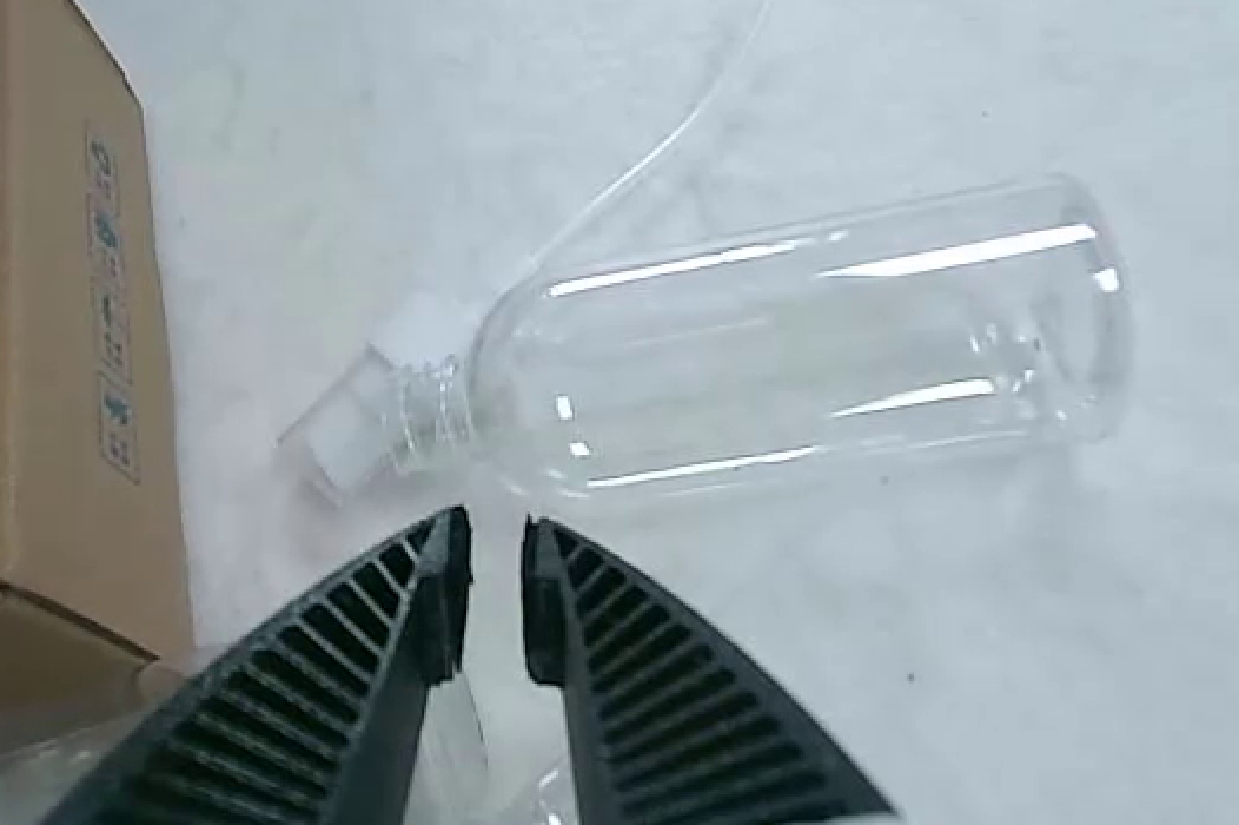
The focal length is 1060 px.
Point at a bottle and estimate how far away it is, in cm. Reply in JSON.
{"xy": [952, 321], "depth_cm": 19.7}
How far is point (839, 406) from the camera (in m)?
0.194
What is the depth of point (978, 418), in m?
0.188
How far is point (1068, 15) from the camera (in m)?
0.224
